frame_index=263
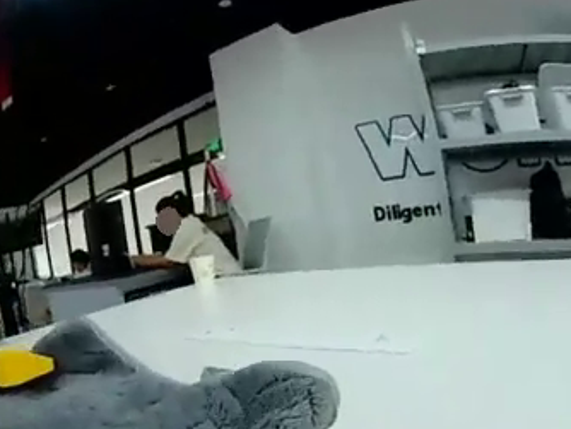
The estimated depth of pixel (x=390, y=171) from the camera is 2.58 meters.
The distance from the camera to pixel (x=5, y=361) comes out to 0.18 meters.
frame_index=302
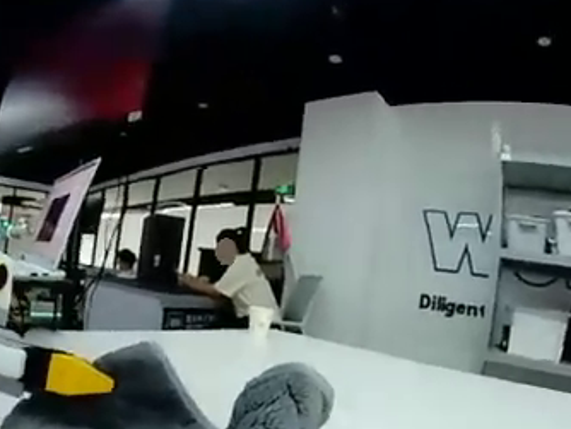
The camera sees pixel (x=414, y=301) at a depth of 2.55 meters.
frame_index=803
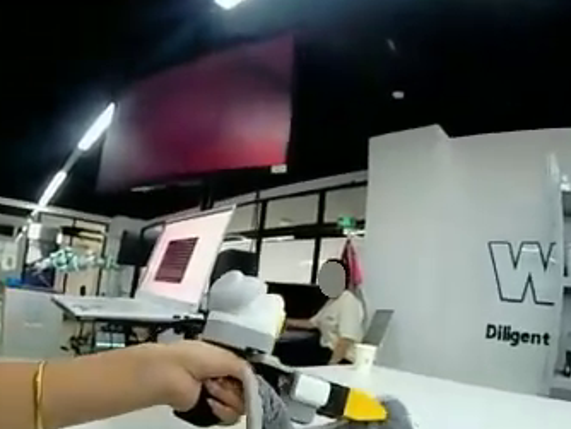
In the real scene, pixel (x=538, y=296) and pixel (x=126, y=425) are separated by 2.77 meters, point to point.
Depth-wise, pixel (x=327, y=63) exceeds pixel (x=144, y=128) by 1.73 meters.
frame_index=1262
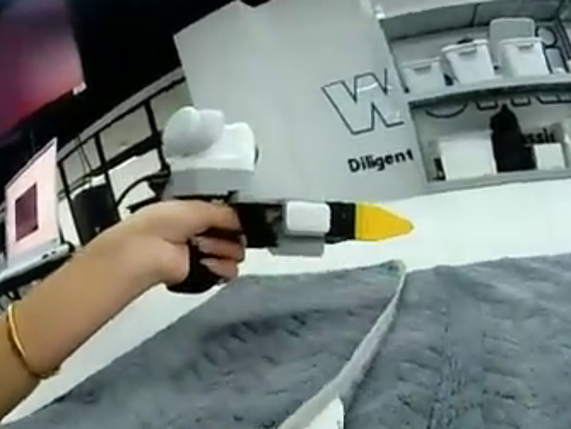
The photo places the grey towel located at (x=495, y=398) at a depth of 0.13 meters.
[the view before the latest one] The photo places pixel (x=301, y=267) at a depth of 4.46 meters.
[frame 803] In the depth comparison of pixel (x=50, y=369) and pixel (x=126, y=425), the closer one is pixel (x=50, y=369).
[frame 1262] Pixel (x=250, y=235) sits 0.28 meters from the camera.
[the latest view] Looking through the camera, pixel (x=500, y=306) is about 0.22 meters away.
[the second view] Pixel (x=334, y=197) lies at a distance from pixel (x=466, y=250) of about 1.12 meters.
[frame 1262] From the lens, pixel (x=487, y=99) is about 2.36 meters away.
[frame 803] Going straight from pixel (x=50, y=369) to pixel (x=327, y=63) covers 2.80 meters.
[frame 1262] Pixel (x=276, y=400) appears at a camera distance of 0.17 meters.
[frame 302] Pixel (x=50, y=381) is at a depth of 0.19 meters.
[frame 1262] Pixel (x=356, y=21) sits 2.63 meters from the camera.
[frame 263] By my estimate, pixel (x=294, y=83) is 2.73 meters from the camera.
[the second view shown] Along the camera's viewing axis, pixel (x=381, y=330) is 2.62 meters out.
